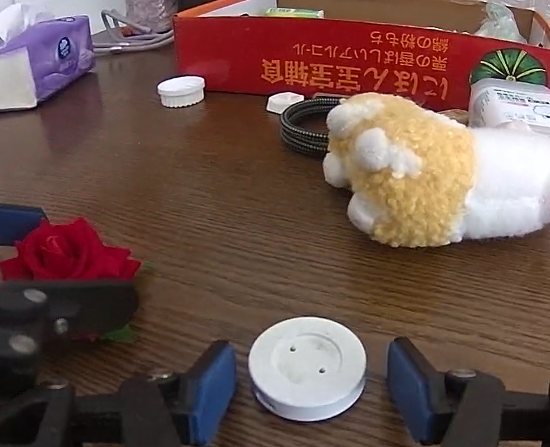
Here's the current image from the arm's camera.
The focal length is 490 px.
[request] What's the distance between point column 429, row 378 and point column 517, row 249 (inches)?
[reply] 5.8 in
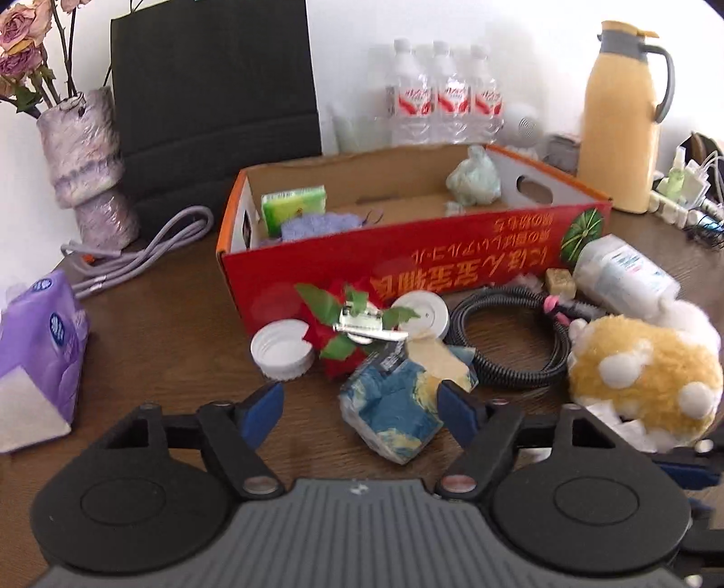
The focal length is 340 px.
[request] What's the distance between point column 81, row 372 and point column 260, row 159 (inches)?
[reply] 12.0 in
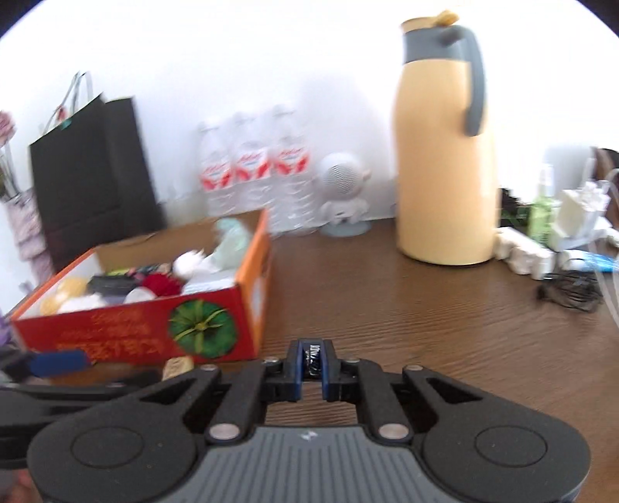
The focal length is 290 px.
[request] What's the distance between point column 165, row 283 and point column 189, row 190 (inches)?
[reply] 9.7 in
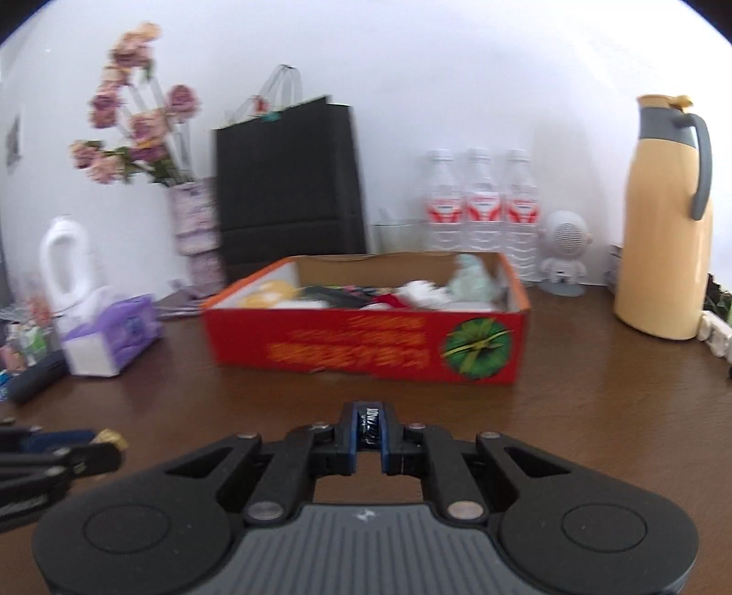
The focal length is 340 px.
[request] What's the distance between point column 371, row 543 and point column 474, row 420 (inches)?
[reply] 8.7 in
